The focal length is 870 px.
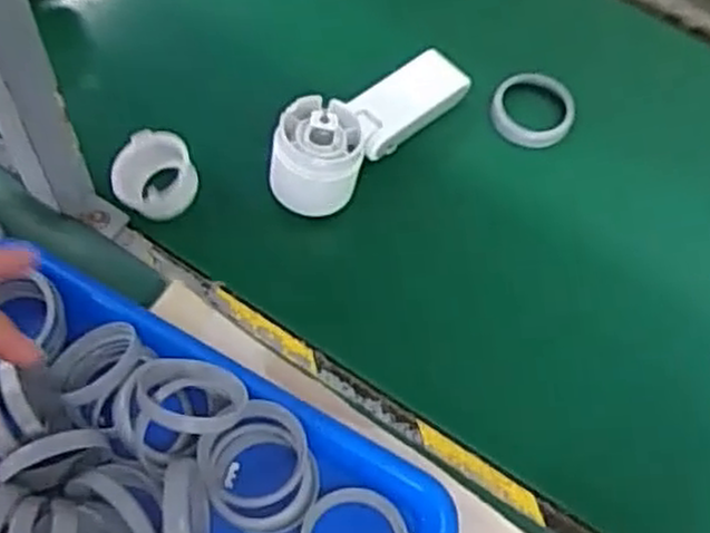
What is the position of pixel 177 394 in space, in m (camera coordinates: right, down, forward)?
(-0.100, 0.072, 0.486)

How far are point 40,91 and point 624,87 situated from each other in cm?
48.2

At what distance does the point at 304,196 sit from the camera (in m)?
0.583

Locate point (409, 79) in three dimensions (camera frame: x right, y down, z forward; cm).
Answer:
(3.8, -13.2, 62.2)

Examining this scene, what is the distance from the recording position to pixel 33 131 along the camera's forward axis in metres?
0.495

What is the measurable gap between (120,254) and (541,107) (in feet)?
1.079

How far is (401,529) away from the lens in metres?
0.488

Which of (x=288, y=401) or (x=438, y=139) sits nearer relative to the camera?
(x=288, y=401)

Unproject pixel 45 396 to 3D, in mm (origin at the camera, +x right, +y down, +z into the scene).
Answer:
(-185, 78, 513)

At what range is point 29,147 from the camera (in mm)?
505

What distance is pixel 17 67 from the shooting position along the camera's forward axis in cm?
45.6

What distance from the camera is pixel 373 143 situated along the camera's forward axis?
1.999ft

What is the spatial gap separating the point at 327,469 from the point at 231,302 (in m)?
0.133

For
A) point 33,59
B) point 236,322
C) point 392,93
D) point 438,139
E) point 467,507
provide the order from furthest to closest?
point 438,139, point 392,93, point 236,322, point 467,507, point 33,59

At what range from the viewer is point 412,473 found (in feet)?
1.590

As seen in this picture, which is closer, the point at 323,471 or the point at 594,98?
the point at 323,471

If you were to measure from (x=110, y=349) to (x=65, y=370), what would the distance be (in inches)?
1.18

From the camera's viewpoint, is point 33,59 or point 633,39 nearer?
point 33,59

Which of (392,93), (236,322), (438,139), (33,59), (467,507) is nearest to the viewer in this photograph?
(33,59)

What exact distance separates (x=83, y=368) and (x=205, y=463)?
0.104 metres

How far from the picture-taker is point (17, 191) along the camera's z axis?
0.591 m

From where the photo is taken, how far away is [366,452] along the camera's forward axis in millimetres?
491

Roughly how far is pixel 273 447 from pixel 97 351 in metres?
0.121
